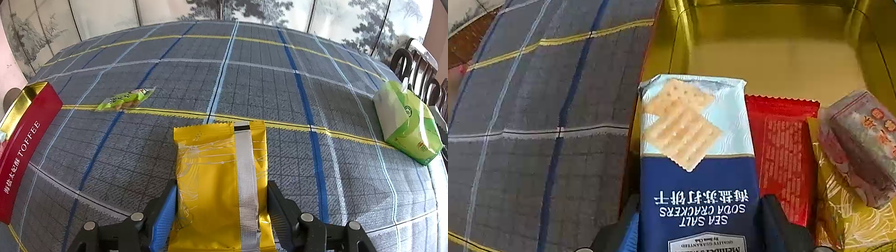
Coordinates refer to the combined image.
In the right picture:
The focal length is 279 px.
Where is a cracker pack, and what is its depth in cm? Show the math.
Position in the image: (700, 198)
Opposite edges: (639, 199), (759, 193)
Size in the image = √((759 − 639)² + (199 − 193)²) = 120 px
Actual size ≈ 4.8 cm
Depth = focal length × actual size ÷ size in the image = 279 × 4.8 ÷ 120 = 11.2 cm
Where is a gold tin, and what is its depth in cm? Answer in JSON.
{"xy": [795, 21], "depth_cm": 21.8}
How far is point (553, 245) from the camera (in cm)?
16.6
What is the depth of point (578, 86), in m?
0.224
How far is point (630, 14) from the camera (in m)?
0.255
